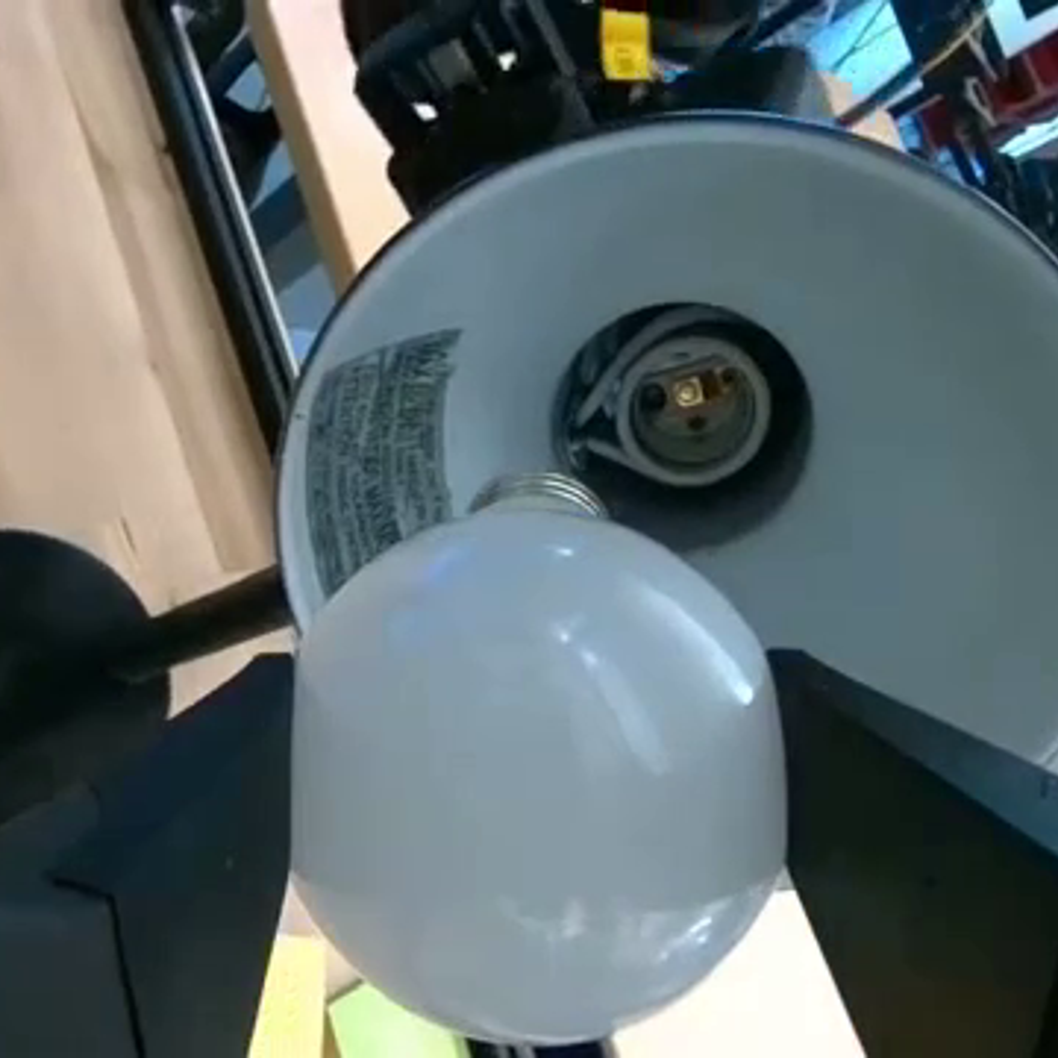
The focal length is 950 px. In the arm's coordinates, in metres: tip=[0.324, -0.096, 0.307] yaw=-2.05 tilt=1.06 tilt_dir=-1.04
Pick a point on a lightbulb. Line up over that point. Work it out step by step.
Lightbulb: pixel (533, 783)
Spot straight below the gripper: (539, 694)
Gap right in the image: about -0.011 m
Gap up in the image: about -0.013 m
Image right, in the arm's axes = (cos(yaw), sin(yaw)) = (cos(-2.05), sin(-2.05)) = (-0.461, -0.887)
Image up, in the arm's axes = (-sin(yaw), cos(yaw)) = (0.887, -0.461)
Move = gap right * image right + gap up * image up = -0.011 * (-0.461, -0.887) + (-0.013) * (0.887, -0.461) = (-0.006, 0.016) m
Target = tip + move = (0.324, -0.096) + (-0.006, 0.016) = (0.318, -0.080) m
Length of the move = sqrt((-0.006)^2 + 0.016^2) = 0.017 m
Lined up already (within 0.02 m)? 0.017 < 0.02, so yes
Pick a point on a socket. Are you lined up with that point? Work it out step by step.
Socket: pixel (689, 404)
Spot straight below the gripper: (539, 694)
Gap right in the image: about 0.079 m
Gap up in the image: about 0.089 m
Image right, in the arm's axes = (cos(yaw), sin(yaw)) = (cos(-2.05), sin(-2.05)) = (-0.461, -0.887)
Image up, in the arm's axes = (-sin(yaw), cos(yaw)) = (0.887, -0.461)
Move = gap right * image right + gap up * image up = 0.079 * (-0.461, -0.887) + 0.089 * (0.887, -0.461) = (0.043, -0.111) m
Target = tip + move = (0.324, -0.096) + (0.043, -0.111) = (0.367, -0.207) m
Length of the move = sqrt(0.043^2 + (-0.111)^2) = 0.119 m
Lined up (within 0.02 m)? 0.119 >= 0.02, so no
